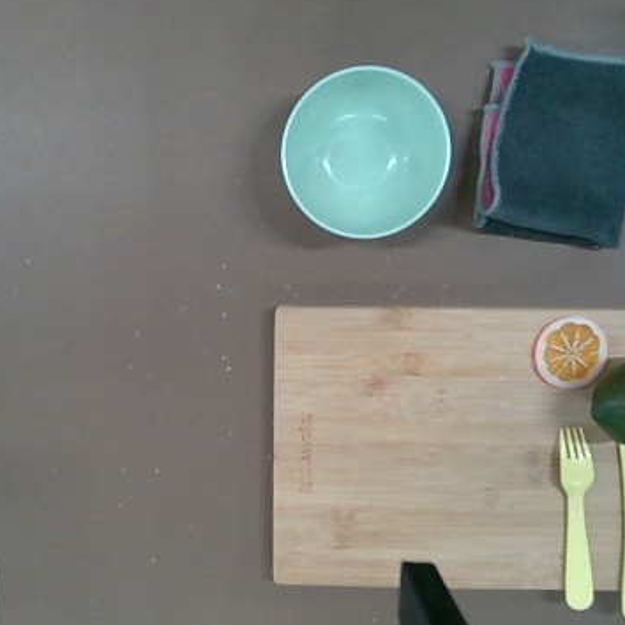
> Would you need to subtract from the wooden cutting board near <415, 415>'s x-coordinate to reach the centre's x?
yes
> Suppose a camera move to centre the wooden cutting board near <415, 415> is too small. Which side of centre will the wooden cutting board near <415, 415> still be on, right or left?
right
